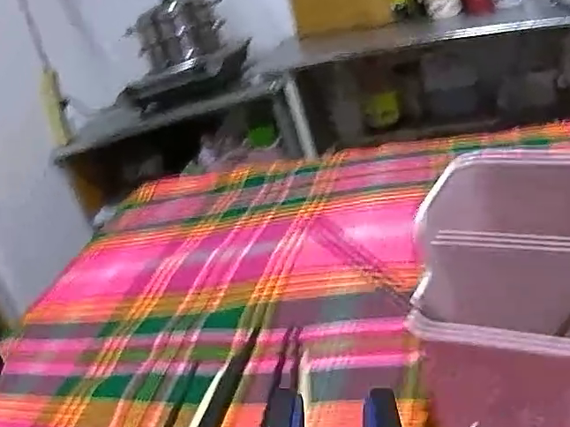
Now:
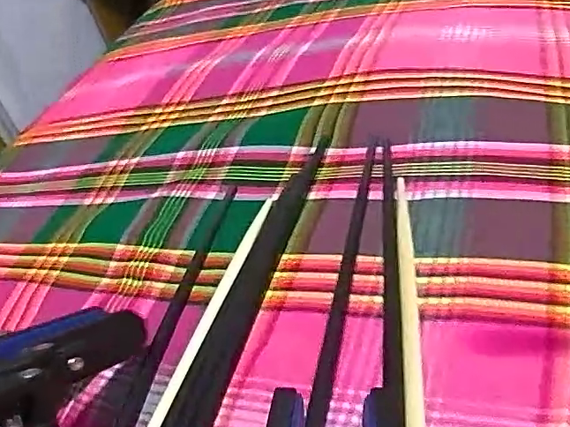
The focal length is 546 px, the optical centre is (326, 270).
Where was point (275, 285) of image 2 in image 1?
[224, 425]
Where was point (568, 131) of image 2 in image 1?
hidden
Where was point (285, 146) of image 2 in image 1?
[230, 332]
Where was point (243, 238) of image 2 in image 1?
[204, 396]
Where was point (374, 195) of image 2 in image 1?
[286, 368]
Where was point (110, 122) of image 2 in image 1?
[102, 310]
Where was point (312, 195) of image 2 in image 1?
[248, 368]
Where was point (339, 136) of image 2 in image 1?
[266, 325]
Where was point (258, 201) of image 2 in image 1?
[212, 373]
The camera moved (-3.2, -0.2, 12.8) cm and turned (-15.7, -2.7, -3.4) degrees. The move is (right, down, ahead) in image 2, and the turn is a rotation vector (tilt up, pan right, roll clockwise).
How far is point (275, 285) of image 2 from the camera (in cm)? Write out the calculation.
Same point in image 1: (224, 425)
Lens distortion: too large to triangulate
Depth by eye: about 22.8 cm
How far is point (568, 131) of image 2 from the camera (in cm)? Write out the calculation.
Same point in image 1: hidden, so can't triangulate
Depth by eye: about 24.7 cm
